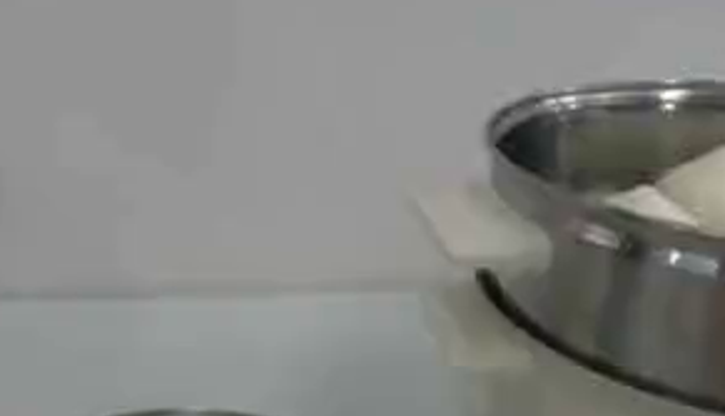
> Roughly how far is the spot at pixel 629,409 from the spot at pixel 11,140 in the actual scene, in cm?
55.8 centimetres or so.
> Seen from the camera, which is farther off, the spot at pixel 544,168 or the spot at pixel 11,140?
The spot at pixel 11,140 is further away.
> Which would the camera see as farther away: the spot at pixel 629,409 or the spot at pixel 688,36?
The spot at pixel 688,36 is the more distant one.
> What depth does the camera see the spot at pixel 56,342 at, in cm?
67.2 centimetres from the camera.
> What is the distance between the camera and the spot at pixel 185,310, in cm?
It's about 72.0 centimetres away.
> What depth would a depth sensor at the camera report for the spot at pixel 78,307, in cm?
Approximately 72.9 centimetres.
